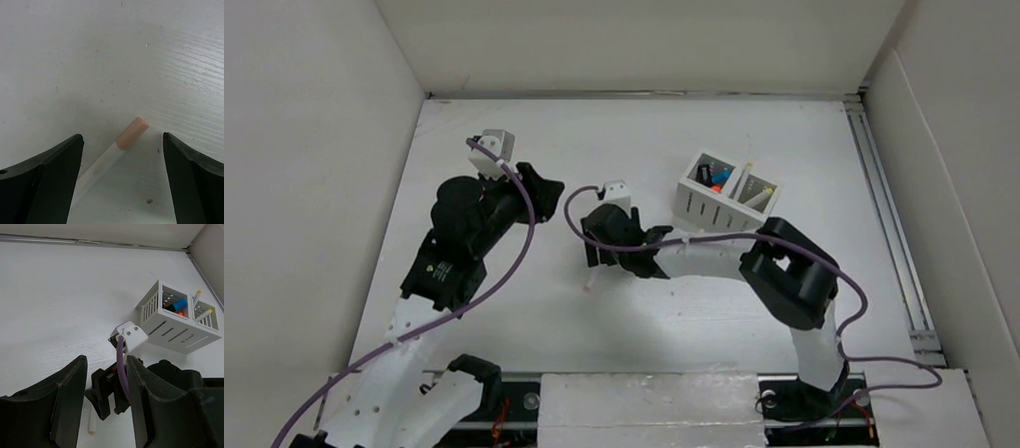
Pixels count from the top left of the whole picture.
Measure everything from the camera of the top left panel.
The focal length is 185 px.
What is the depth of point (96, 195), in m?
0.168
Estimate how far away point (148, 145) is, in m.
0.159
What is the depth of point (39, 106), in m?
0.170
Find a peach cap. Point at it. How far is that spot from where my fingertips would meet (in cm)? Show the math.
Where the fingertips would meet: at (122, 137), depth ≈ 14.9 cm
Peach cap: at (130, 135), depth ≈ 16.0 cm
Ahead = object depth − fingertip depth = 16.0 − 14.9 = 1.1 cm
Right of the fingertips ≈ 0.6 cm
Down from the fingertips ≈ 0.0 cm
Straight-line distance = √(ahead² + right² + down²) = √(1.1² + 0.6² + 0.0²) = 1.3 cm
